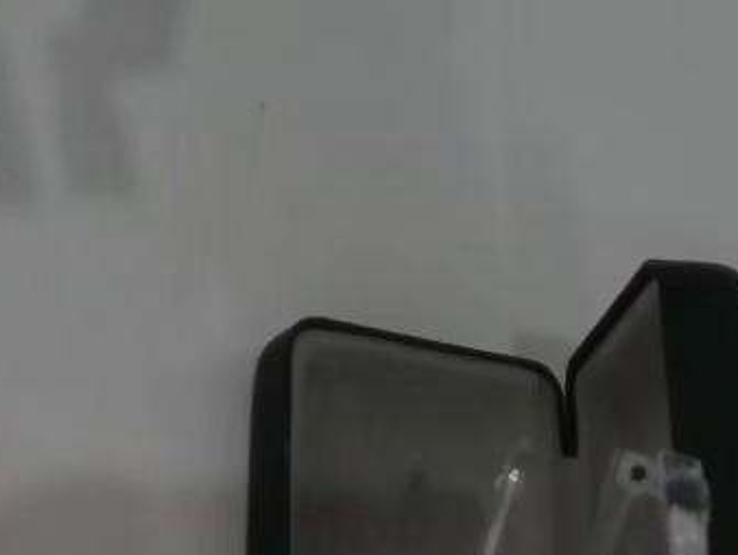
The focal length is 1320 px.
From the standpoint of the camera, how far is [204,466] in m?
0.242

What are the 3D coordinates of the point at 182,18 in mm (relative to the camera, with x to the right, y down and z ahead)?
(-39, -54, 272)

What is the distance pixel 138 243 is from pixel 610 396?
0.301 feet

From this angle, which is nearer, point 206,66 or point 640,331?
point 640,331

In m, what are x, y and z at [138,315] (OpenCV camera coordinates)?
(-0.043, 0.007, 0.245)

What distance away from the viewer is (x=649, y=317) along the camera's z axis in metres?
0.217

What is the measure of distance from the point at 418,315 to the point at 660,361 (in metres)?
0.076

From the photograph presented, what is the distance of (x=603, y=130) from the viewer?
1.059 ft

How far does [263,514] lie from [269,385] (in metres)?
0.024

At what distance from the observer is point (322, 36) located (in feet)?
0.949

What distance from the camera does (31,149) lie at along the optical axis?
9.65 inches

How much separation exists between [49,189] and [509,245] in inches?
4.13

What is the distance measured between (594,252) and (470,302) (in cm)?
4.0

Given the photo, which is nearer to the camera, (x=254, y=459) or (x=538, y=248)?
(x=254, y=459)

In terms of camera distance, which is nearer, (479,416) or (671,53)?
(479,416)

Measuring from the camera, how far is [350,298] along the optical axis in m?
0.269

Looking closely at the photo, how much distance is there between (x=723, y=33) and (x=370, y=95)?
119mm

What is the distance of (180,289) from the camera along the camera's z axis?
0.251 meters

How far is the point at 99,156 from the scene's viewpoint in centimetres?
25.2

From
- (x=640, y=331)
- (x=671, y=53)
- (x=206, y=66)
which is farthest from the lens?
(x=671, y=53)

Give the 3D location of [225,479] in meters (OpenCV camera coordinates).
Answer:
(-0.026, 0.037, 0.243)

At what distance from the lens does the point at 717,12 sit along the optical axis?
14.19 inches

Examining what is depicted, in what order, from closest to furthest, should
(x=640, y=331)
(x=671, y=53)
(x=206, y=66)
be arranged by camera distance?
(x=640, y=331) < (x=206, y=66) < (x=671, y=53)
